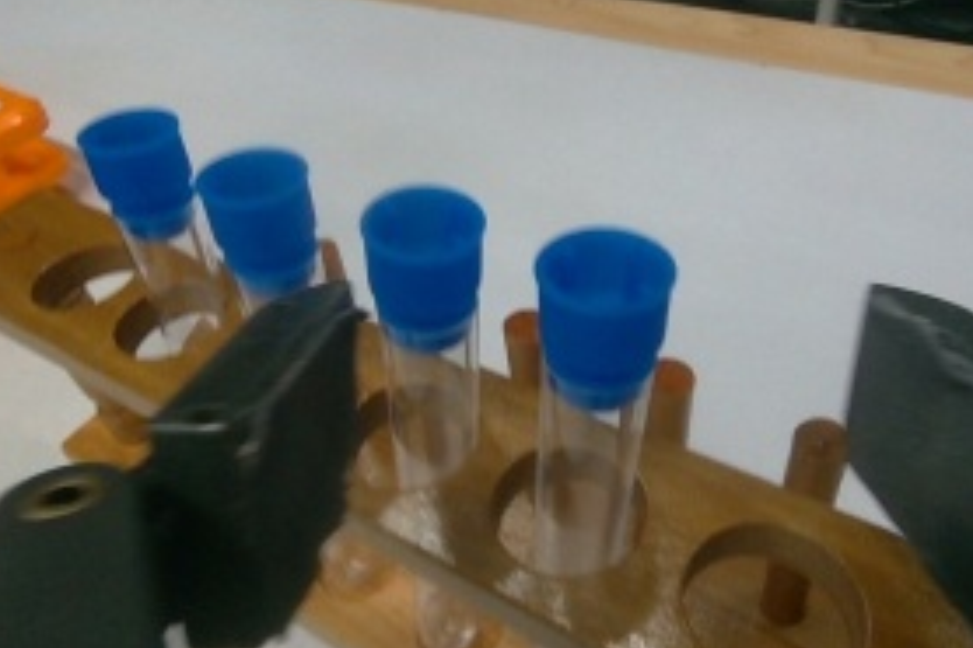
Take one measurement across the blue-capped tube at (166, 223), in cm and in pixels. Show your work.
Real size ~ 4.3 cm
Edges: (120, 113), (213, 333)
Size in pixels = sqrt((213 - 120)**2 + (333 - 113)**2) = 239 px
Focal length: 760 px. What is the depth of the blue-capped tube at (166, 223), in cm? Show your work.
Distance = focal length * real size / size in pixels = 760 * 4.3 / 239 = 13.7 cm
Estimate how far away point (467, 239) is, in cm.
9.8
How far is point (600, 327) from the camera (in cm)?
7.1
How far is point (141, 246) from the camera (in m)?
0.13
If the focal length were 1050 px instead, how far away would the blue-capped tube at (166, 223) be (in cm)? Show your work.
Distance = focal length * real size / size in pixels = 1050 * 4.3 / 239 = 18.9 cm
